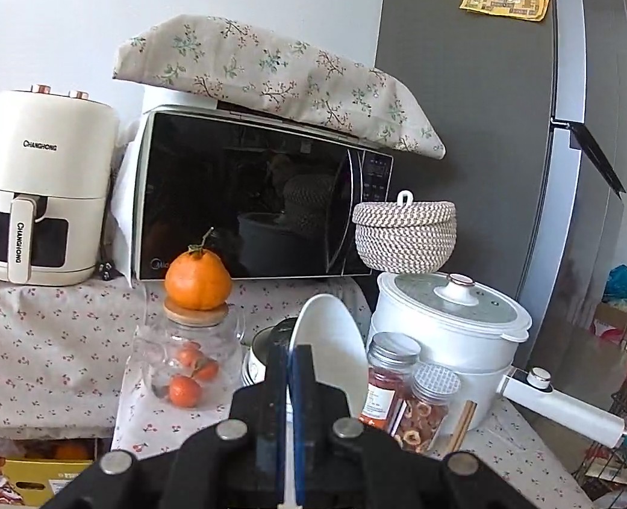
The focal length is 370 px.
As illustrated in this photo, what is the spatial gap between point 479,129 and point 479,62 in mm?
161

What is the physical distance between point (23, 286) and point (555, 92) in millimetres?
992

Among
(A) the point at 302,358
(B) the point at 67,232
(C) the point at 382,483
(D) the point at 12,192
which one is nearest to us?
(C) the point at 382,483

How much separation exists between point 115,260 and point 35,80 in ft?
1.448

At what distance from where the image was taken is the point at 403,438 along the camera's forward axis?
0.391m

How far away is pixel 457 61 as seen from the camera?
28.98 inches

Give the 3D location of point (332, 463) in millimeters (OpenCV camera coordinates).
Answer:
(5, 48, 75)

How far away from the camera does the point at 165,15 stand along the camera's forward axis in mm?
651

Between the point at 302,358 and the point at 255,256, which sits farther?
the point at 255,256

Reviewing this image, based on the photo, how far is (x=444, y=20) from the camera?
745 mm

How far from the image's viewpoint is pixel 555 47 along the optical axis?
1.770 feet

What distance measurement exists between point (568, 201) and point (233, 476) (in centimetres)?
70.6

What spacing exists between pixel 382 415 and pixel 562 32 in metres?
0.768

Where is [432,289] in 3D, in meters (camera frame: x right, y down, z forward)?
(0.171, 0.050, 0.511)

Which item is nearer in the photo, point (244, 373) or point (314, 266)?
point (244, 373)

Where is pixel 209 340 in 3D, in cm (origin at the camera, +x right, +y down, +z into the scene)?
(-12.5, 10.5, 42.8)

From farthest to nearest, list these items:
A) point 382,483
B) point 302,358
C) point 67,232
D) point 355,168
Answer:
1. point 355,168
2. point 67,232
3. point 302,358
4. point 382,483

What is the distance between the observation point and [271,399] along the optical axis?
0.096 meters

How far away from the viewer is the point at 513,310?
18.79 inches

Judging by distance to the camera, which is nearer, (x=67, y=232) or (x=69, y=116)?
(x=69, y=116)

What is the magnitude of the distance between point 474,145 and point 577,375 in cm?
119.4

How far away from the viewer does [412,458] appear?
0.245ft

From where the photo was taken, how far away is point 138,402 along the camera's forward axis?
1.335ft
